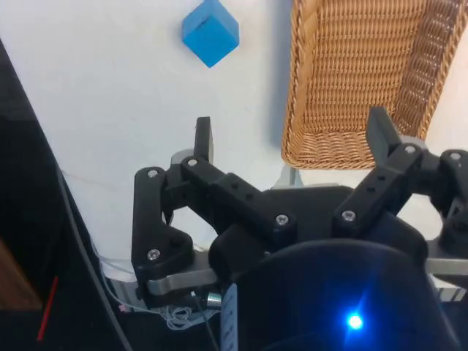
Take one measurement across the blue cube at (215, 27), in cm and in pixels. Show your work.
Actual span ≈ 6.7 cm
Opposite edges: (191, 50), (230, 14)
Span in the image = √((230 − 191)² + (50 − 14)²) = 53 px
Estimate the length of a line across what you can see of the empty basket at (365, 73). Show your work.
Actual span ≈ 18.9 cm
Opposite edges: (290, 83), (443, 85)
Span in the image = √((443 − 290)² + (85 − 83)²) = 153 px
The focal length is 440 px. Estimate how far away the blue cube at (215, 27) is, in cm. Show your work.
Distance = focal length × actual span / span in the image = 440 × 6.7 / 53 = 55.6 cm
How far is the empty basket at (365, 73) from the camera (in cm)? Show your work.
Distance = focal length × actual span / span in the image = 440 × 18.9 / 153 = 54.4 cm
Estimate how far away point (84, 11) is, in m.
0.541
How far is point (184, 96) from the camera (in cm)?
63.1
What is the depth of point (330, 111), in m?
0.636
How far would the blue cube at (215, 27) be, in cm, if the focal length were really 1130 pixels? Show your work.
Distance = focal length × actual span / span in the image = 1130 × 6.7 / 53 = 142.8 cm
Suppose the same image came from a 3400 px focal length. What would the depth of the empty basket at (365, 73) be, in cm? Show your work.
Distance = focal length × actual span / span in the image = 3400 × 18.9 / 153 = 420.0 cm
